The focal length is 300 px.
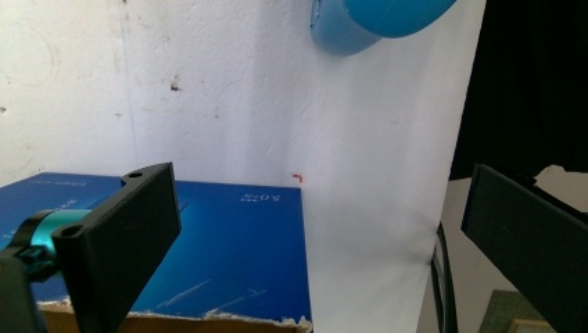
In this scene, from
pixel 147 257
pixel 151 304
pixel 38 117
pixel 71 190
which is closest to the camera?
pixel 147 257

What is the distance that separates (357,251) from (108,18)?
309mm

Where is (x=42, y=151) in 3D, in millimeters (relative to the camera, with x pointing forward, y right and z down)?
(278, -234, -14)

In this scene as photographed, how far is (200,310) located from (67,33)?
10.03 inches

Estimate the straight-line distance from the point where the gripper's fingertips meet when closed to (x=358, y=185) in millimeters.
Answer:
184

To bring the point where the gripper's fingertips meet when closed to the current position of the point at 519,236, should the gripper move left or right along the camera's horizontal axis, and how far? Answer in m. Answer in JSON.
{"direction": "right", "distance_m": 0.049}

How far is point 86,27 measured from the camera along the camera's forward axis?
246 mm

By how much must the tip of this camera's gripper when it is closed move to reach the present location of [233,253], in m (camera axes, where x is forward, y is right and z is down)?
(0.065, -0.045, 0.044)

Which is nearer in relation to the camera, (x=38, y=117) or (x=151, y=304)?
(x=151, y=304)

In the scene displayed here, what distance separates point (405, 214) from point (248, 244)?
0.178 metres

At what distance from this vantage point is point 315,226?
0.992 feet

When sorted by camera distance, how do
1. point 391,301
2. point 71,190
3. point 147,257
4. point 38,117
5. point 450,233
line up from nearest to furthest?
point 147,257
point 71,190
point 38,117
point 391,301
point 450,233

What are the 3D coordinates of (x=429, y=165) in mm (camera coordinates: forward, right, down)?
(285, 128, -1)

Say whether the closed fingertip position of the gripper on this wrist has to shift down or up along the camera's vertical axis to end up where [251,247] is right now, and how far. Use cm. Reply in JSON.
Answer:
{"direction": "down", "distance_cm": 4.3}

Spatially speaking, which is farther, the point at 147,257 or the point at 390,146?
the point at 390,146

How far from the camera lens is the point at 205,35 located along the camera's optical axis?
24.9cm

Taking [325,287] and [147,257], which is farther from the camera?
[325,287]

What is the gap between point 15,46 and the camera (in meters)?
0.251

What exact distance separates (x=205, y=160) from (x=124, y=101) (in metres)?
0.087

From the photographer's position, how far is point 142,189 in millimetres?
77

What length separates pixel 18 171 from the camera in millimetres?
283

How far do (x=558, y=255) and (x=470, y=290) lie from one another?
1289mm

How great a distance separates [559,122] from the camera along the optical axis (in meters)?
0.329

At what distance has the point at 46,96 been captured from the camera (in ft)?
0.862

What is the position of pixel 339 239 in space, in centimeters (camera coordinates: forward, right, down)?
(30.6, 4.5, 7.4)

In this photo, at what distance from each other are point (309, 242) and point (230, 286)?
164 mm

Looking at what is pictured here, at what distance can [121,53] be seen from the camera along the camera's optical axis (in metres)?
0.253
